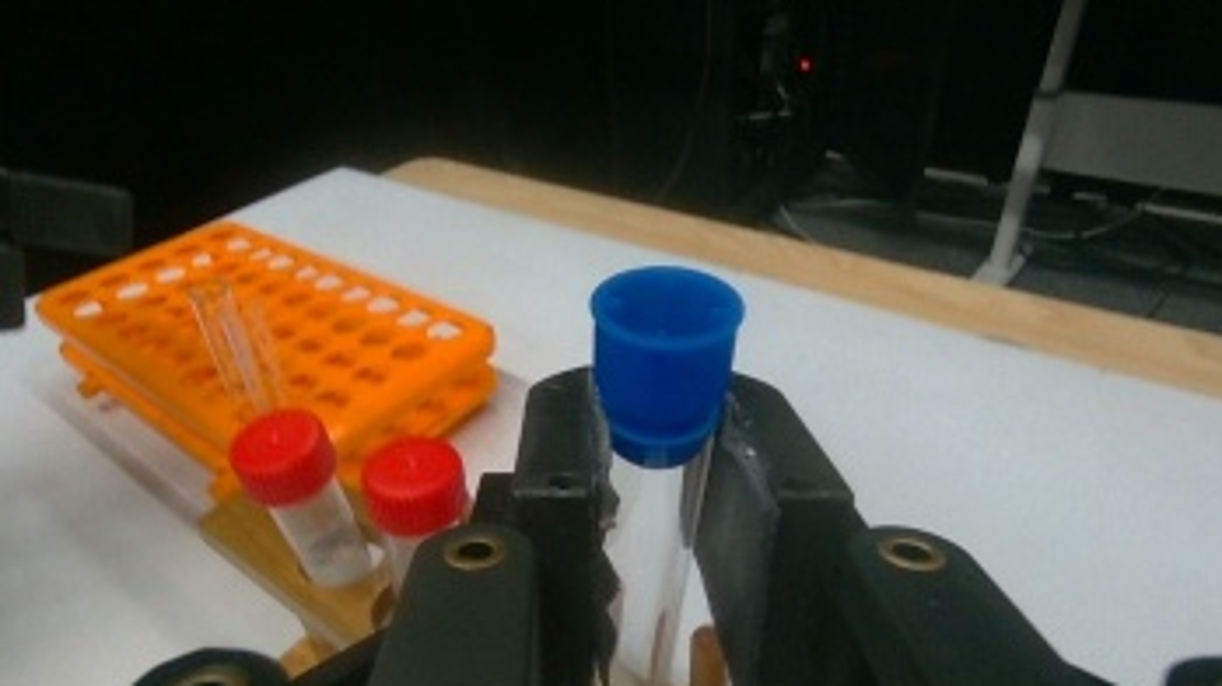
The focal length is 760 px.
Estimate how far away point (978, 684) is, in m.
0.05
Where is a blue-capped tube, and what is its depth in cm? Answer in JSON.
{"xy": [670, 313], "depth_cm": 7.3}
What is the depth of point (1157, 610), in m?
0.26
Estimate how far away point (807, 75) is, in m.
2.03
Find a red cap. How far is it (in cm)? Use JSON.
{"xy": [411, 470], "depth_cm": 15.3}
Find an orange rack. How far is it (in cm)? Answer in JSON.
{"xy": [379, 351], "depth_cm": 34.7}
